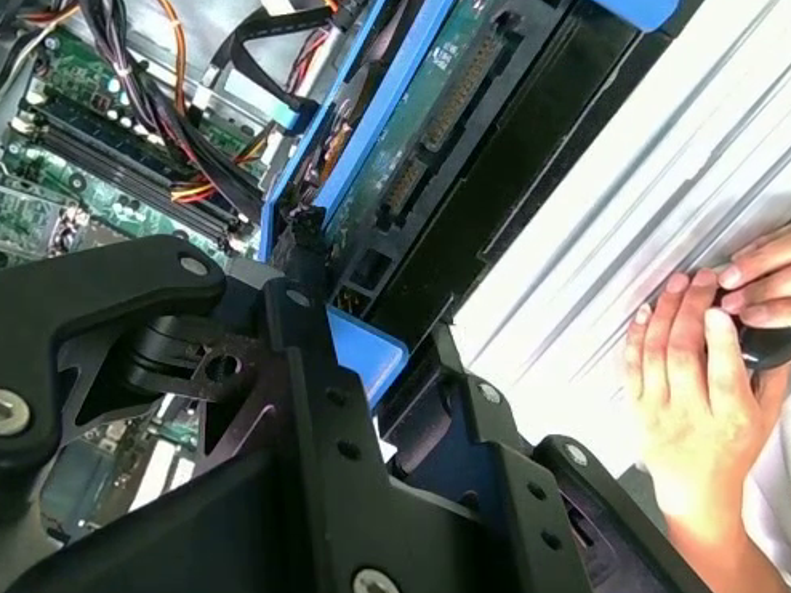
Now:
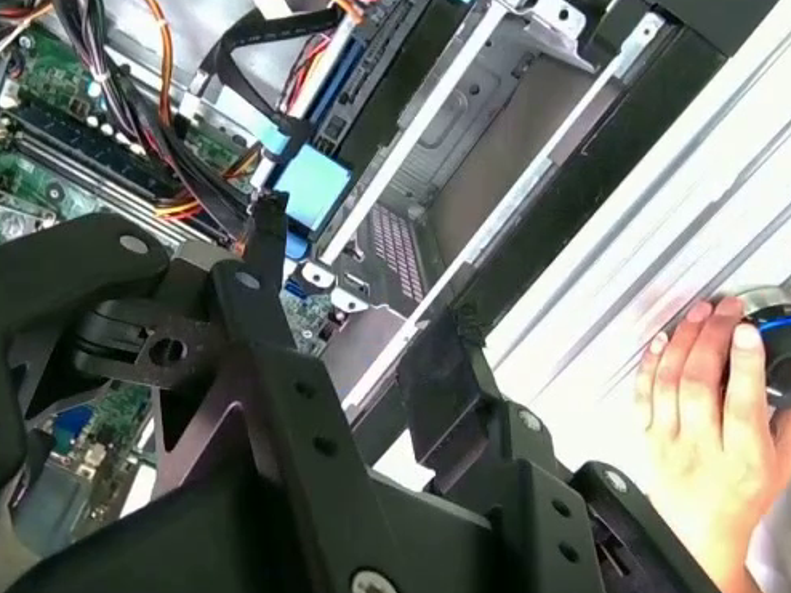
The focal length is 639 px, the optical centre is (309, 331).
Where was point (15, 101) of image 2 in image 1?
[42, 97]
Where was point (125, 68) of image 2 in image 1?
[144, 64]
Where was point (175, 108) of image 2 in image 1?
[188, 101]
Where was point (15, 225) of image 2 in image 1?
[41, 213]
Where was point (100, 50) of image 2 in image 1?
[122, 48]
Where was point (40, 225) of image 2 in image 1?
[64, 213]
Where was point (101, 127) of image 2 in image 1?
[120, 120]
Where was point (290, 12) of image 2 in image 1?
[293, 9]
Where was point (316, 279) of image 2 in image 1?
hidden
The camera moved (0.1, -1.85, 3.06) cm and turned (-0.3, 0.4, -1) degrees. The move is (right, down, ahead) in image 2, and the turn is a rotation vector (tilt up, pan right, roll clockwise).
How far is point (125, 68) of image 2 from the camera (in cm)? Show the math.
Same point in image 1: (144, 64)
Lens distortion: small
Corrected for the turn = (144, 64) rotated by (0.3, -0.4, 1) degrees = (144, 57)
Disparity in x = 144 - 125 = 19 px
Pixels from centre = 144 - 309 = -165 px
Depth = (focal length * move right - pixels from centre * move ahead) / disparity = (639 * 0.1 - (-165) * 3.06) / 19 = (63.9 - (-504.9)) / 19 = 568.8 / 19 = 29.9 cm
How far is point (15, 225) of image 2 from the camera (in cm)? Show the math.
Same point in image 1: (41, 213)
Lens distortion: small
Corrected for the turn = (41, 213) rotated by (0.3, -0.4, 1) degrees = (38, 204)
Disparity in x = 38 - 15 = 23 px
Pixels from centre = 38 - 309 = -271 px
Depth = (focal length * move right - pixels from centre * move ahead) / disparity = (639 * 0.1 - (-271) * 3.06) / 23 = (63.9 - (-829.26)) / 23 = 893.16 / 23 = 38.8 cm
